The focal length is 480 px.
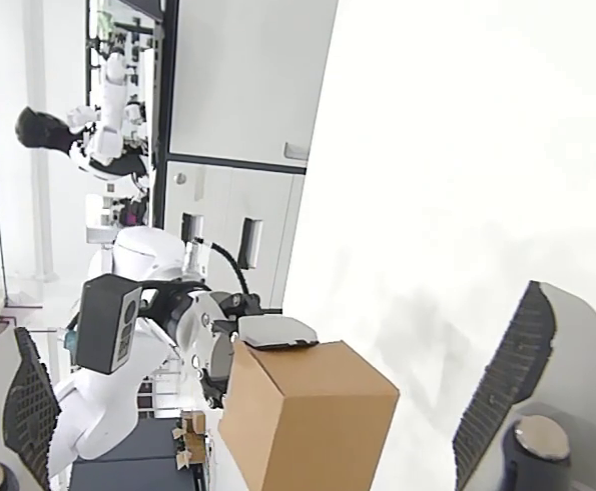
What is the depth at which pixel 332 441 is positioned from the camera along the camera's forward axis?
0.928ft

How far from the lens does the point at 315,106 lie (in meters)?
1.026

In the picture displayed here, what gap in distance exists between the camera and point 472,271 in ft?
1.320

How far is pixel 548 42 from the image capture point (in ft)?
1.144

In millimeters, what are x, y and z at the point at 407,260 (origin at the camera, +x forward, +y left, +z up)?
(494, -106, -17)

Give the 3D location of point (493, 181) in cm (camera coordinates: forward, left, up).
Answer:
(38.8, -15.1, 5.0)

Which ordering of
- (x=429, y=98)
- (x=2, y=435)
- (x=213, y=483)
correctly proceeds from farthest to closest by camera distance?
(x=213, y=483), (x=429, y=98), (x=2, y=435)

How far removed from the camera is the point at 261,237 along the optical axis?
43.27 inches

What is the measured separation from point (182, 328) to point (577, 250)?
30.7 centimetres

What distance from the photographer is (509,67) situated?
15.09 inches

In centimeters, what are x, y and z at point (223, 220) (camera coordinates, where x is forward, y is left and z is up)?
(105.1, 17.2, 4.9)

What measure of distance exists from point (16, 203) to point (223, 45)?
6560 mm

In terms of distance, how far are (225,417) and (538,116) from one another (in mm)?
312

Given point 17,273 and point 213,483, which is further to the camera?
point 17,273

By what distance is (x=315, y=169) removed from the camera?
2.455ft

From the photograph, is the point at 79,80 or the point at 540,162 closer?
the point at 540,162

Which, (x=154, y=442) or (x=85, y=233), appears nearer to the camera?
(x=154, y=442)

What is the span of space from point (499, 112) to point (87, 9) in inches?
257.29

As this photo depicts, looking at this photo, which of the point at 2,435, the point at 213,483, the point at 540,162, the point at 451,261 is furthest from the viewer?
the point at 213,483

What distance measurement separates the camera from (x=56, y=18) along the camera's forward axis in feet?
19.233

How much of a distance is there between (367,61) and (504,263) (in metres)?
0.350

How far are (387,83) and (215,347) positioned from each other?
36.1 cm

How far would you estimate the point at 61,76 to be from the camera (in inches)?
237.52
